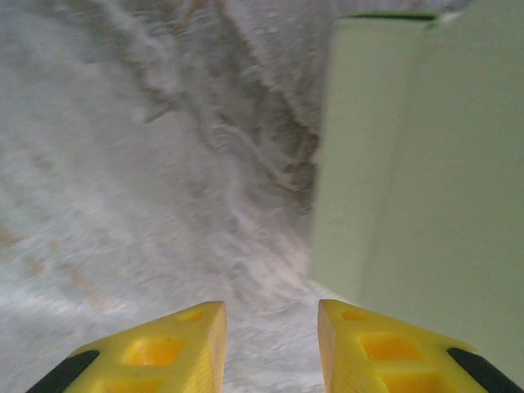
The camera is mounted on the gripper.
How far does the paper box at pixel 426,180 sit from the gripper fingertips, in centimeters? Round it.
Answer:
I'd put it at 8 centimeters.
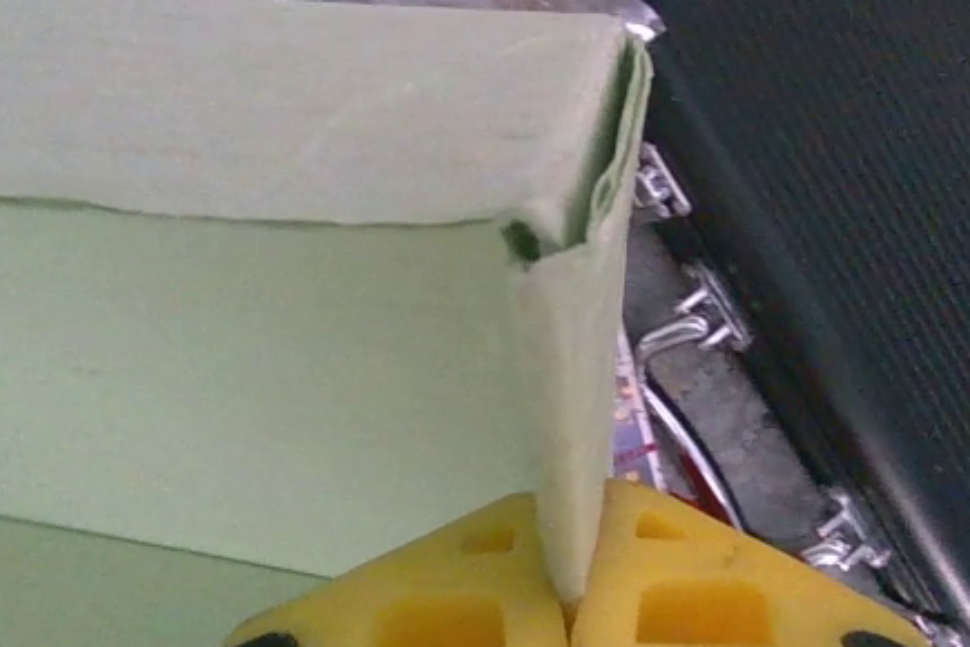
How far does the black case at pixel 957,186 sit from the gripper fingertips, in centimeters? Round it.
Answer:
I'd put it at 24 centimeters.
